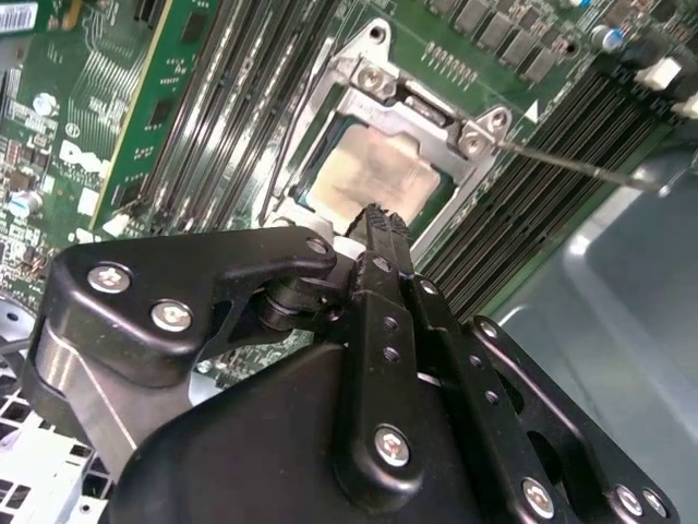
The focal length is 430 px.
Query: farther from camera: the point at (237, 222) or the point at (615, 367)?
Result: point at (237, 222)
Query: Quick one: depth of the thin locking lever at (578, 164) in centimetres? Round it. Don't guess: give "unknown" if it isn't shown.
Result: 17
